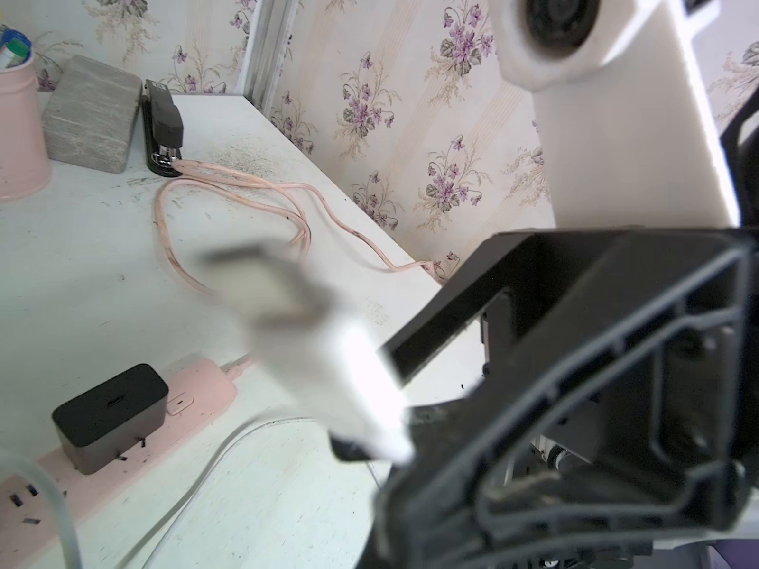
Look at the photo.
TCP lateral offset to the black charger: Left: 182 mm
sideways offset of the pink power strip from fingertips: Left: 180 mm
the black charger approach depth from the gripper tips: 71 mm
the pink power strip forward separation from the fingertips along the approach axis: 140 mm
